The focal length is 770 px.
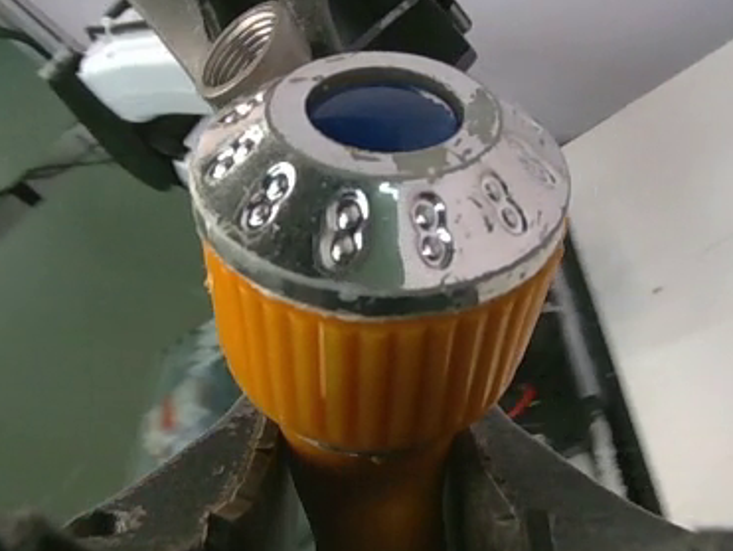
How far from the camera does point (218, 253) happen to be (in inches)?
2.81

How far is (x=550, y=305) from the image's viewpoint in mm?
639

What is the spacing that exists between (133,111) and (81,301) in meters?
0.82

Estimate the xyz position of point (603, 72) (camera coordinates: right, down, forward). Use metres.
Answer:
(0.247, -0.212, 0.800)

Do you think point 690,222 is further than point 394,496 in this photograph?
Yes

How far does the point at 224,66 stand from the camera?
0.569ft

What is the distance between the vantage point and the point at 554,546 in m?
0.06

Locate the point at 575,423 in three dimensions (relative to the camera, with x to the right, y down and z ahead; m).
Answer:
(0.151, 0.107, 0.552)

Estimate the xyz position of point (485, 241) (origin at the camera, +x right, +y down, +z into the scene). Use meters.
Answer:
(0.011, -0.003, 0.069)

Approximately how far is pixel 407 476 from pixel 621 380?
49.8 cm

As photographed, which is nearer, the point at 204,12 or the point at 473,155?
the point at 473,155

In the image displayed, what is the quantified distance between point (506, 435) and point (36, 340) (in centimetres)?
136.6

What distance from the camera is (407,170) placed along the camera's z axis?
7.1 centimetres

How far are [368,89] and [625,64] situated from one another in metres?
0.79

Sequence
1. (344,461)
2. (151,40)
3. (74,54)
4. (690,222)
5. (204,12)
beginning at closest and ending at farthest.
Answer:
(344,461) → (204,12) → (151,40) → (74,54) → (690,222)

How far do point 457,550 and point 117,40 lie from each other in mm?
457

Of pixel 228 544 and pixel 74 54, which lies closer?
pixel 228 544

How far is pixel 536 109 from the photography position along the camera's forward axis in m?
0.83

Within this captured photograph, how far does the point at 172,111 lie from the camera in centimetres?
51.1

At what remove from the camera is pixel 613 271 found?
62.6 cm

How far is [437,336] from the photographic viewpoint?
7.1cm

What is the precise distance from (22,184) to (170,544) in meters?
0.86

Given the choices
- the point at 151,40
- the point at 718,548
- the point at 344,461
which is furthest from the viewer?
the point at 151,40
